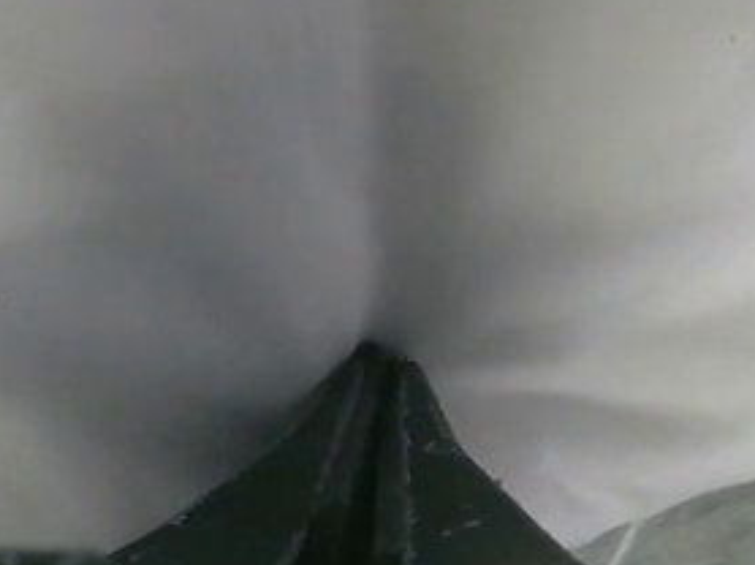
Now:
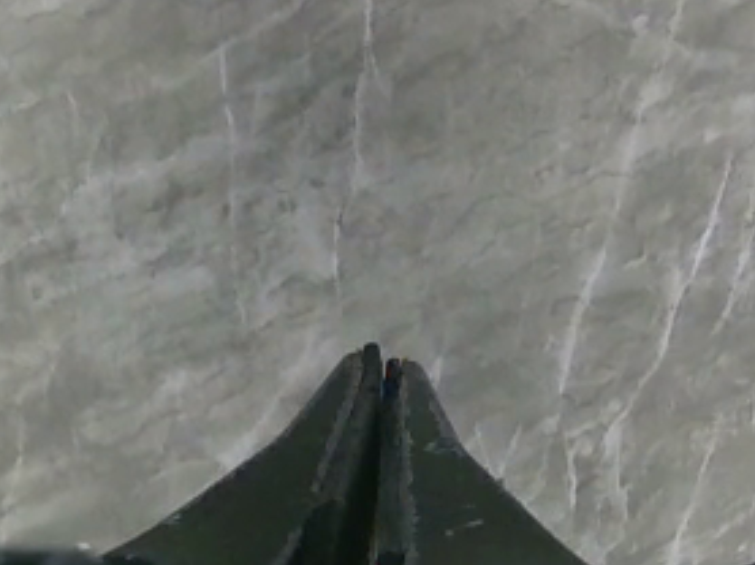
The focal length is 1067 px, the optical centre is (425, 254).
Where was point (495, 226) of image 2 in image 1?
out of view
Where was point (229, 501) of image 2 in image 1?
on the gripper
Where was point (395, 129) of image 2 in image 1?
out of view
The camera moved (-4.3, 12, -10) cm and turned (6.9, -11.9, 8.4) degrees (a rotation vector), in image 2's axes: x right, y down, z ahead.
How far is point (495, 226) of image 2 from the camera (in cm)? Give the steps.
In image 1: out of view, so can't triangulate
Estimated depth ≈ 26.0 cm
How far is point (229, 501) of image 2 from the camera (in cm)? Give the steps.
In image 1: it moves with the camera, so can't triangulate
Estimated depth ≈ 9.2 cm
